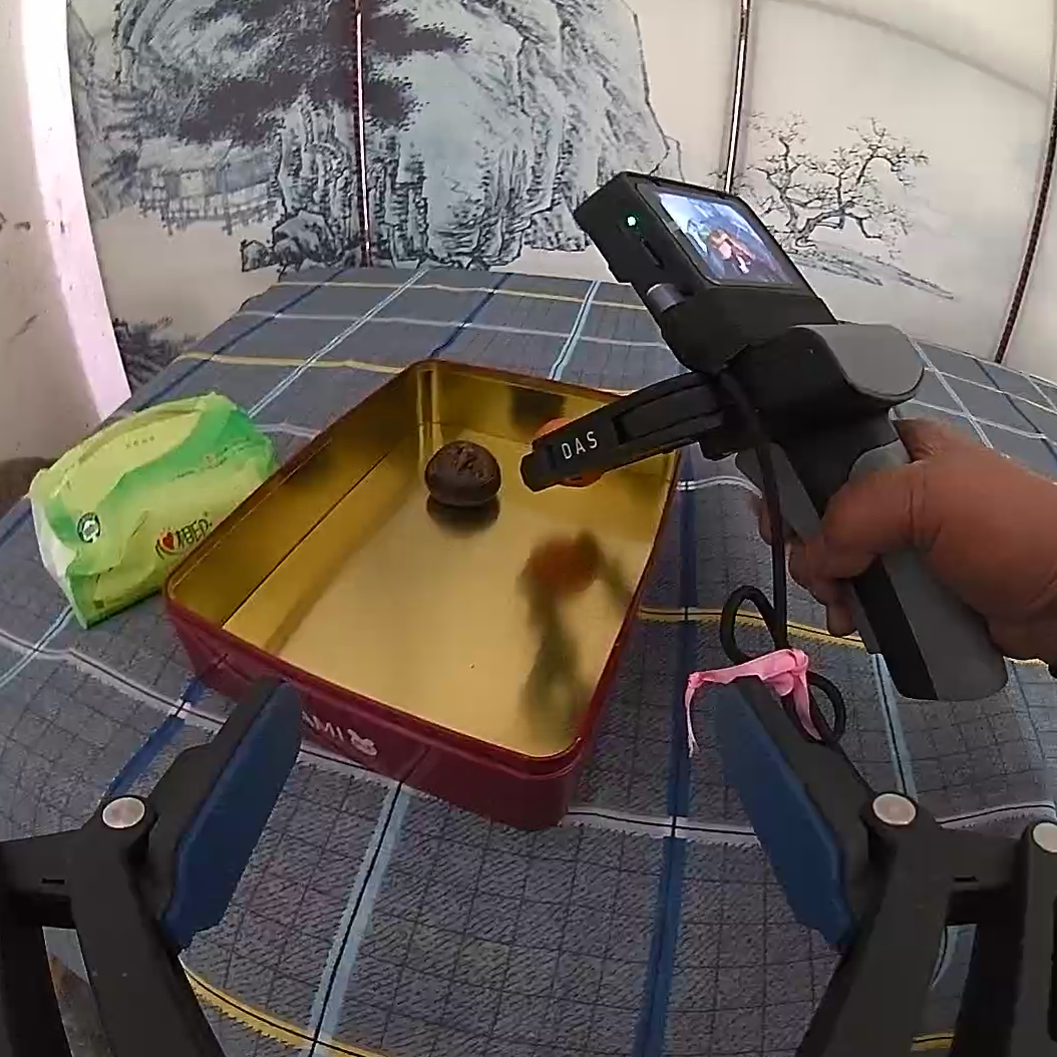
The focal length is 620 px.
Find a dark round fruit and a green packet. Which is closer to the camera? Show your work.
Dark round fruit: pixel (460, 476), depth: about 33.3 cm
Green packet: pixel (148, 485), depth: about 26.5 cm
Compare the depths: 26.5 < 33.3
Closer: green packet
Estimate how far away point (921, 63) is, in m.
0.512
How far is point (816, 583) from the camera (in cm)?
19.5
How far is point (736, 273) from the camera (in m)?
0.183
